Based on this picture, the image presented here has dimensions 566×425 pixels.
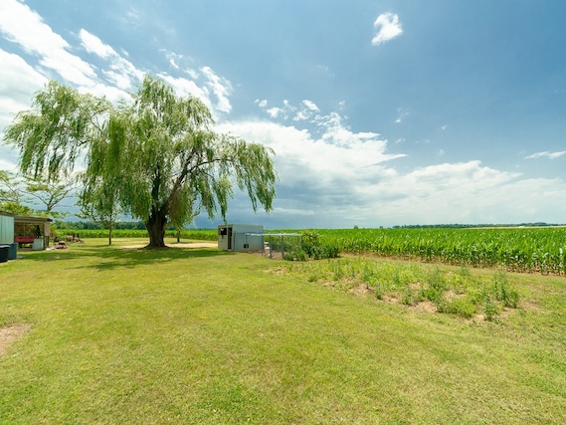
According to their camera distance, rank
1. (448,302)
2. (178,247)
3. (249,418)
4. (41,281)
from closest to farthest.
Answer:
(249,418)
(448,302)
(41,281)
(178,247)

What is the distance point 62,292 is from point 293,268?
7.67m

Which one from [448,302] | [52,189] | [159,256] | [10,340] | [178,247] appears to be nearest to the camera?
[10,340]

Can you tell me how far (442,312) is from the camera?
560 cm

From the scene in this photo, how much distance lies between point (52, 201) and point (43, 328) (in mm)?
36219

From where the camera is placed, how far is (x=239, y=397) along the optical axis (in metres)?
2.67

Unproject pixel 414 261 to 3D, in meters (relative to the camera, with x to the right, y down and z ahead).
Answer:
(7.35, 2.74, 14.48)

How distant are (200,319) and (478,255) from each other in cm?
1279

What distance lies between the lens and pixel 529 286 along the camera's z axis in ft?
25.5

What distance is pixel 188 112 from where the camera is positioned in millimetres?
20182

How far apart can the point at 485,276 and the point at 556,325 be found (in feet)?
16.1

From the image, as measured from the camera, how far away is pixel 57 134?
15.6m

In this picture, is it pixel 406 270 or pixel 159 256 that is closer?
pixel 406 270

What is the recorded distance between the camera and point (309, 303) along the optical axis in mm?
6036

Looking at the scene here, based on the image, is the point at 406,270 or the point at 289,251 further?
the point at 289,251

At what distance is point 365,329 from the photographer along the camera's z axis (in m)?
4.47

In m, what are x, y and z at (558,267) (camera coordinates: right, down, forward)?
(10.55, 2.11, 9.96)

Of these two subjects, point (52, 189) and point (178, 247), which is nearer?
point (178, 247)

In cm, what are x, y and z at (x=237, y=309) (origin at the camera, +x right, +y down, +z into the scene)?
(-97, 204, 541)

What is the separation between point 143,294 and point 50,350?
299 centimetres

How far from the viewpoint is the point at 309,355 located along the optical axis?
353 centimetres

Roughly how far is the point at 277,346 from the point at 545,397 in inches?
120

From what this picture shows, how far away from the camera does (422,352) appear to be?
3.70 metres
